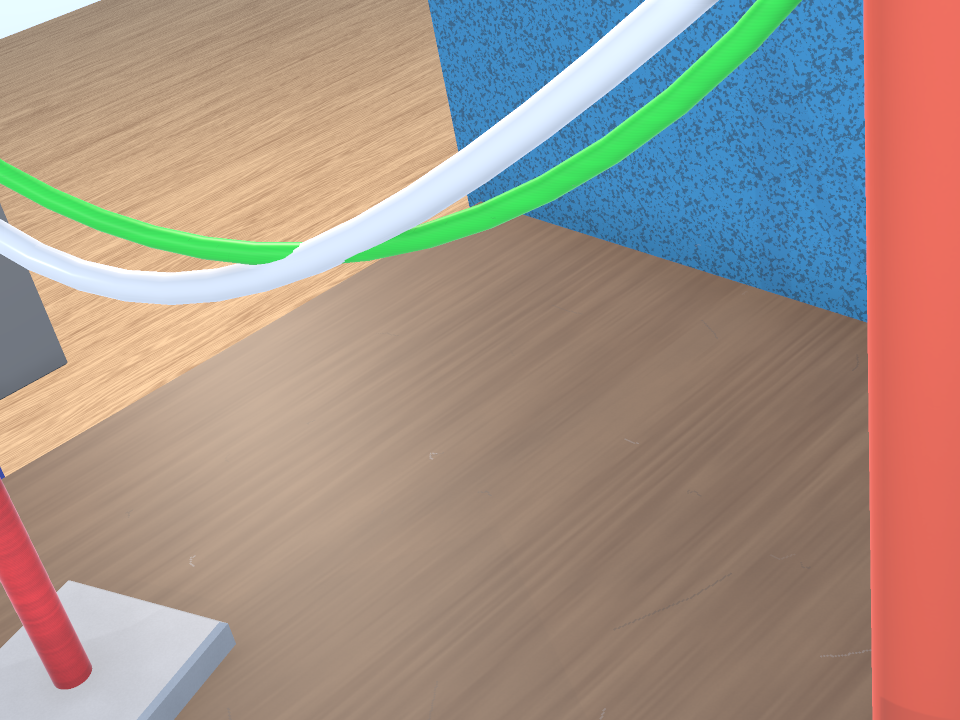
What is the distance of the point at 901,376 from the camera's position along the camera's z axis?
219mm

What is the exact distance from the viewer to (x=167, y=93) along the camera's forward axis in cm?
377.4

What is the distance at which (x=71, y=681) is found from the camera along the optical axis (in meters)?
0.459

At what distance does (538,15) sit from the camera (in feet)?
2.148

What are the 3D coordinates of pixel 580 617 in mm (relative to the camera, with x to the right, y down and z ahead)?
(37, 95, 466)

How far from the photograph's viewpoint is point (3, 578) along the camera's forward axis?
432 millimetres

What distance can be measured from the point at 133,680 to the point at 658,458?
22.8cm

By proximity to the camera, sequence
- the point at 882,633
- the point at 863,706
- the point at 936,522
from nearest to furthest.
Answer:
1. the point at 936,522
2. the point at 882,633
3. the point at 863,706

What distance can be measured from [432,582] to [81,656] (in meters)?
0.133

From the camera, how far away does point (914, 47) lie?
186mm

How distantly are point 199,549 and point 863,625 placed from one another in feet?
0.894

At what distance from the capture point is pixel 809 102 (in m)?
0.555

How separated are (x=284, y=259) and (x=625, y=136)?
0.306 ft

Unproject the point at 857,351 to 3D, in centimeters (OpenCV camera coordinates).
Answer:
(17.2, -0.4, 57.5)

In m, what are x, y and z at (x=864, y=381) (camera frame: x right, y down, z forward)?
(0.169, 0.009, 0.555)

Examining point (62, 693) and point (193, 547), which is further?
point (193, 547)

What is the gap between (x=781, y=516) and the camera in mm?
493

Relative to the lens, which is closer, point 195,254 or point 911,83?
point 911,83

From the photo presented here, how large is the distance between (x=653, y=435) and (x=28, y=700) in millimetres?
272

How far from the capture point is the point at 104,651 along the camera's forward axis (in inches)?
18.67

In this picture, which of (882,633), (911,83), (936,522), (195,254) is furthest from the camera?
(195,254)

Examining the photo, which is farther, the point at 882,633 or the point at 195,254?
the point at 195,254

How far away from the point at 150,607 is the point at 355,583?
8.0 centimetres
